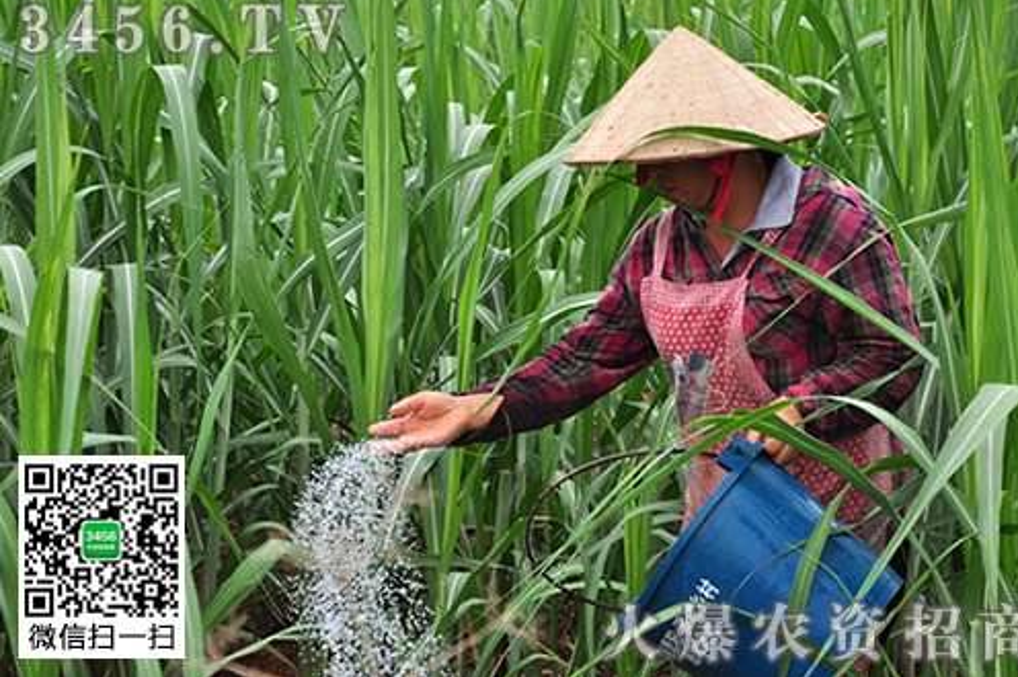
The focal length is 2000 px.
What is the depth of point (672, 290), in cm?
333.0
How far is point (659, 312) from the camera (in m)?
3.34
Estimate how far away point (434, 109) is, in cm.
356.9
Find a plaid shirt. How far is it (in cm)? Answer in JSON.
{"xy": [772, 319], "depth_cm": 321.9}
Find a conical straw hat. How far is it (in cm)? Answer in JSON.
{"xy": [688, 103], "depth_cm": 315.6}
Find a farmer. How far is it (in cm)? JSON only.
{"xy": [715, 288], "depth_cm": 326.2}
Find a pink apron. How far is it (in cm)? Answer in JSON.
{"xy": [735, 382], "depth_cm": 327.9}
